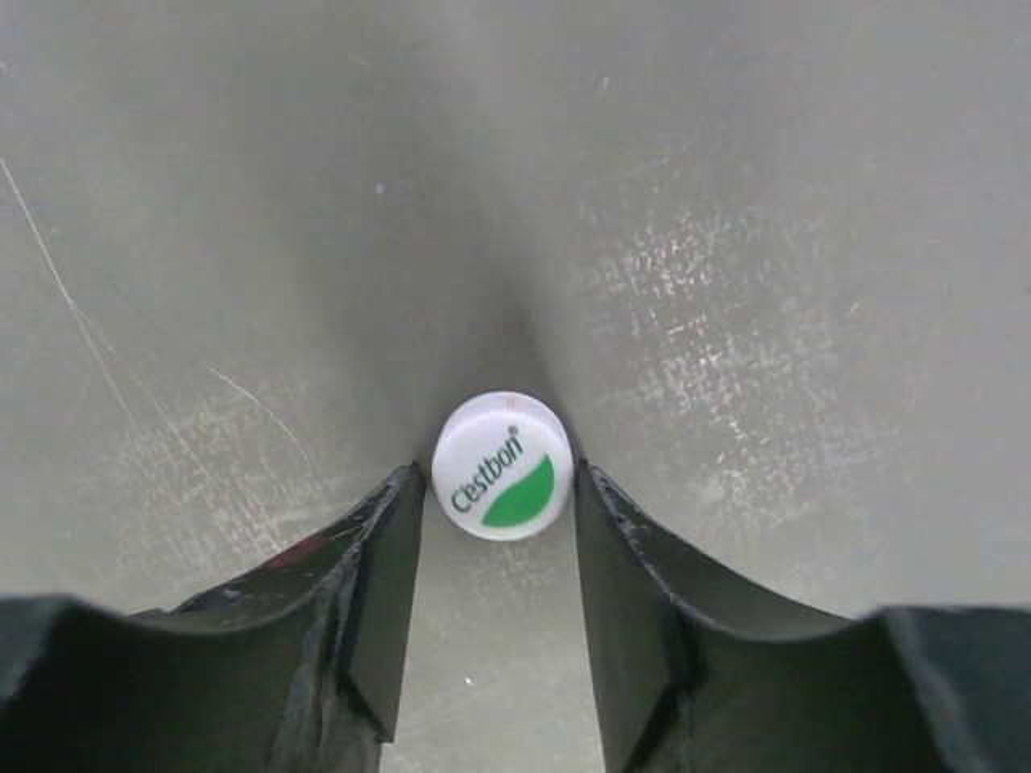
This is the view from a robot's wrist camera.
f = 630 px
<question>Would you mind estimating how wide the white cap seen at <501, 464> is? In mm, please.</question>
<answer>roughly 31 mm</answer>
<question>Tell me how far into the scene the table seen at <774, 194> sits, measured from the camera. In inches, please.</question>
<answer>roughly 5.5 in</answer>
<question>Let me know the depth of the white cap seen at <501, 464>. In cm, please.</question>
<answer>roughly 14.0 cm</answer>
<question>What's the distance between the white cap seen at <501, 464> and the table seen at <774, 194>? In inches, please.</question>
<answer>roughly 3.3 in</answer>
